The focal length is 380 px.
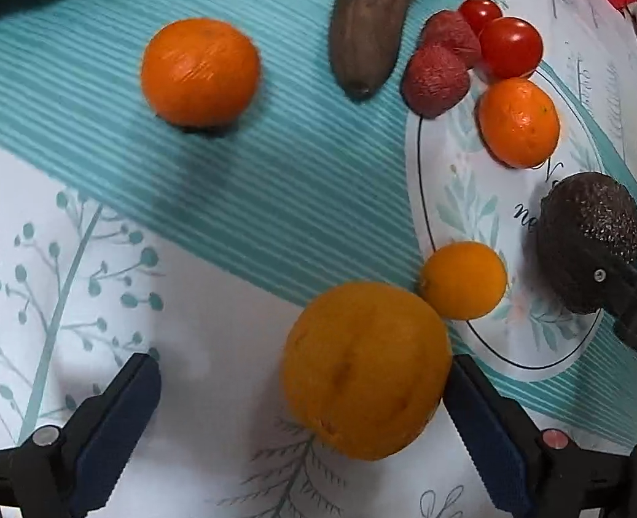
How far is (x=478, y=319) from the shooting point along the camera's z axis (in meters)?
0.163

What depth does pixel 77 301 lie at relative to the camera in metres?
0.106

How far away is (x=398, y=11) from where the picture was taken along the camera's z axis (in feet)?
0.424

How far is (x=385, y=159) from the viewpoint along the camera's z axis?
0.151 metres

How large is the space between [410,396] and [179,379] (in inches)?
2.92

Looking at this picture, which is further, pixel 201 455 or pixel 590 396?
pixel 590 396

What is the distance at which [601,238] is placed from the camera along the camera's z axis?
5.34 inches

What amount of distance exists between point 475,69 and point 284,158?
12.9cm

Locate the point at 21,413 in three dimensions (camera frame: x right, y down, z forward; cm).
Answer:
(-10.3, 5.5, 9.4)

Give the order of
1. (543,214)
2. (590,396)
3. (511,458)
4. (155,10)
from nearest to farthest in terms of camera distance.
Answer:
1. (511,458)
2. (155,10)
3. (543,214)
4. (590,396)

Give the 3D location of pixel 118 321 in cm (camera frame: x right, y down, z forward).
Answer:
(-6.5, 2.1, 11.1)

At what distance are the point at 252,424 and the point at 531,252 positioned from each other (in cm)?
16.1

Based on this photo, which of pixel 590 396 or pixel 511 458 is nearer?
pixel 511 458

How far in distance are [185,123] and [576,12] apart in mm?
413

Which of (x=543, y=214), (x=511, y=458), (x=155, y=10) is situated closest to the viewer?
(x=511, y=458)

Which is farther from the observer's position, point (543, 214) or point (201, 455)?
point (543, 214)

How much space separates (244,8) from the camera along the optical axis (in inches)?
5.31

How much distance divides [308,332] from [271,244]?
0.036 meters

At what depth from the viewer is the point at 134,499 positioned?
10.5 centimetres

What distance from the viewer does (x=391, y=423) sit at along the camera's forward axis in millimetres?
99

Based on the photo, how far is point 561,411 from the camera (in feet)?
0.612

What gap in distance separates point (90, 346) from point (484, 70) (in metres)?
0.216

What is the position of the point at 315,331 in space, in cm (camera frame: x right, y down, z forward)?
(-0.1, 2.1, 10.9)
